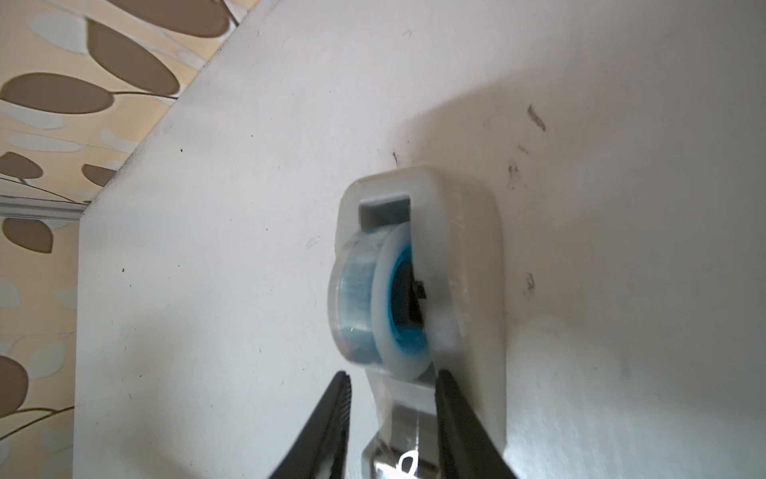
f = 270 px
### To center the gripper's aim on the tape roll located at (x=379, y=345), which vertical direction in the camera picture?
up

